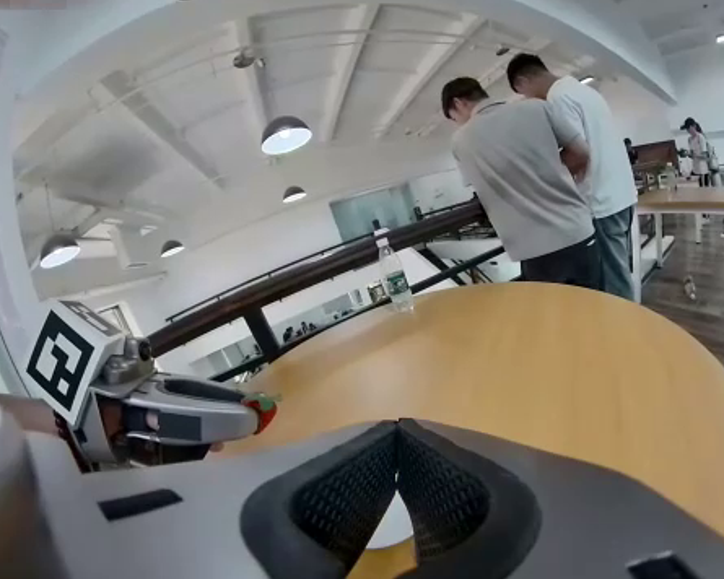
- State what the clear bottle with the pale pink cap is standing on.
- The bottle is standing on the round wooden table.
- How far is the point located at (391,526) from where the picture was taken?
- ~0.19 m.
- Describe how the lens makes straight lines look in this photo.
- Curved, with wide-angle distortion
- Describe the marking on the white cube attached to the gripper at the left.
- Black-and-white square marker pattern
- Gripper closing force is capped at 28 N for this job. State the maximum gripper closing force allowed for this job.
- The maximum gripper closing force is 28 N.
